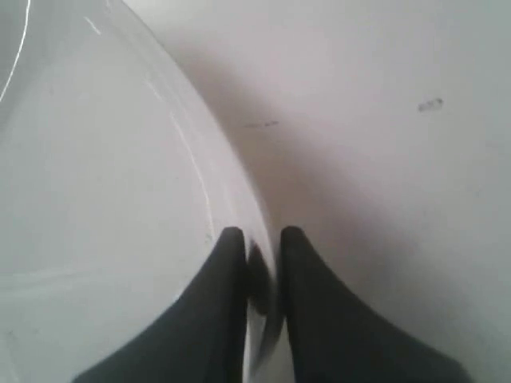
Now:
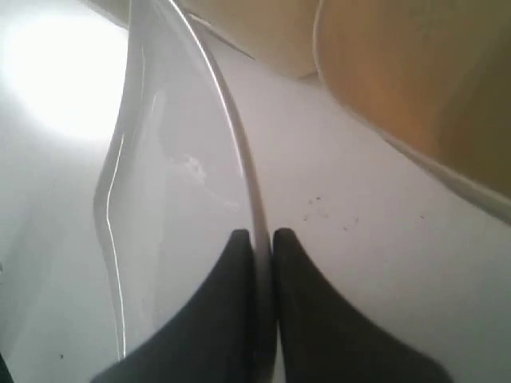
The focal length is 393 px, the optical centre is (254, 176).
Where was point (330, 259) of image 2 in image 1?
out of view
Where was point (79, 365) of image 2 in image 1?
out of view
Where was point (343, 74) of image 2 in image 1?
out of view
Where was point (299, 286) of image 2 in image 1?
on the gripper
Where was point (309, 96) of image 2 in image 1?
out of view
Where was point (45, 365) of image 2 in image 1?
out of view
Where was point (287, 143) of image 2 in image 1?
out of view
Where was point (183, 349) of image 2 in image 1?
on the gripper
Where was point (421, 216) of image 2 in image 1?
out of view
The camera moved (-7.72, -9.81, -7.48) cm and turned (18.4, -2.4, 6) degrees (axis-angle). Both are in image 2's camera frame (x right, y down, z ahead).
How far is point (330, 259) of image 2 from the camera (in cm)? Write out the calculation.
Same point in image 1: out of view, so can't triangulate
Depth by eye ≈ 30.3 cm
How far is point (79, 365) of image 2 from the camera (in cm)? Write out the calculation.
Same point in image 1: out of view, so can't triangulate
Depth by eye ≈ 41.1 cm
